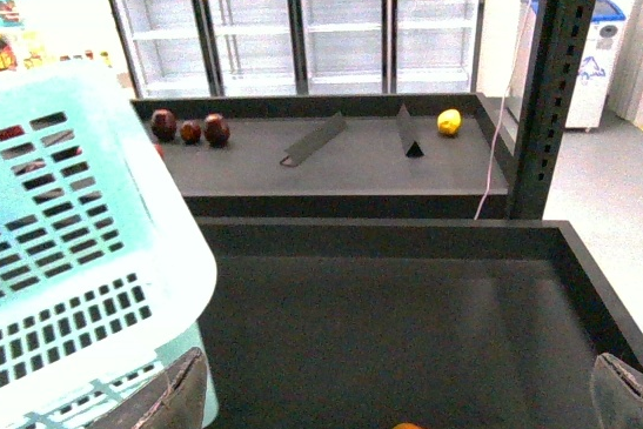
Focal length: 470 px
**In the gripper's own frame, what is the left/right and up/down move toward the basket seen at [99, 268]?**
10.5in left, then 6.5in down

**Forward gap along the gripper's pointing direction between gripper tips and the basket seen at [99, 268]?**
About 12.5in

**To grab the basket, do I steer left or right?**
Left

